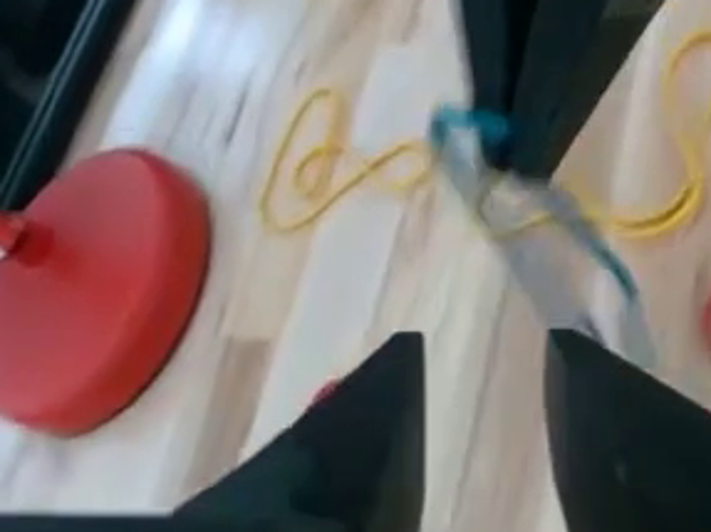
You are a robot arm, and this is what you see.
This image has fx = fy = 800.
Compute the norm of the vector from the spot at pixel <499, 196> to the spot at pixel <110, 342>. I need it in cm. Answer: 18.3
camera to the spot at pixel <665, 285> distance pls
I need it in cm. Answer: 24.9
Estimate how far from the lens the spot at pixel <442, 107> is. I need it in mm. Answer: 338
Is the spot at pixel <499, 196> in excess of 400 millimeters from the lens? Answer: nope
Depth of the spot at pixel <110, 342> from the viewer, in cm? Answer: 36.3
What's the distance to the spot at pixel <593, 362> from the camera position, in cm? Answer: 9.2
